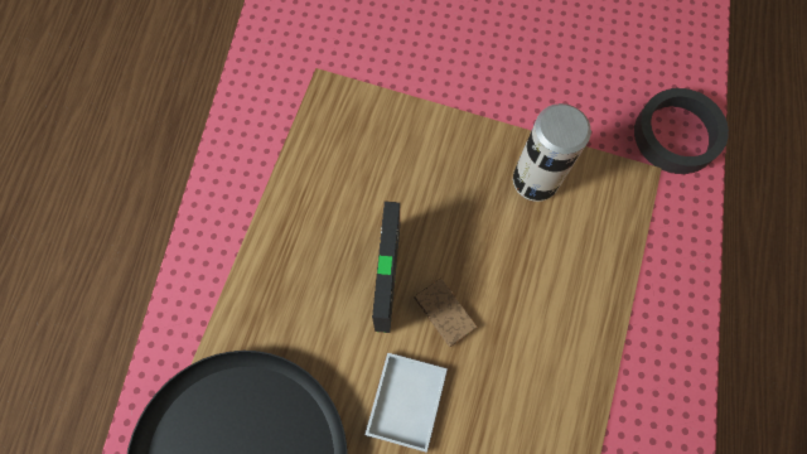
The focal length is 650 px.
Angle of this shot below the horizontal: 72 deg
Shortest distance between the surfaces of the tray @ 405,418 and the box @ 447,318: 2.3 cm
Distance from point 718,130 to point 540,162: 24.8 cm
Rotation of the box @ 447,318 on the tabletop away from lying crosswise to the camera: 55 deg
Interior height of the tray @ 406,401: 1.0 cm
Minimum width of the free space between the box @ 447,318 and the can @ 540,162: 13.3 cm
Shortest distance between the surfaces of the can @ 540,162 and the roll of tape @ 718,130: 10.4 cm
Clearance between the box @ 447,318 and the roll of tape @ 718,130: 28.0 cm
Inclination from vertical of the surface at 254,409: 90 deg
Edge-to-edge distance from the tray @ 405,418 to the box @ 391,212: 2.2 cm
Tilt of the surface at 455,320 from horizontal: 0 deg
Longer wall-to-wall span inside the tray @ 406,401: 7.8 cm
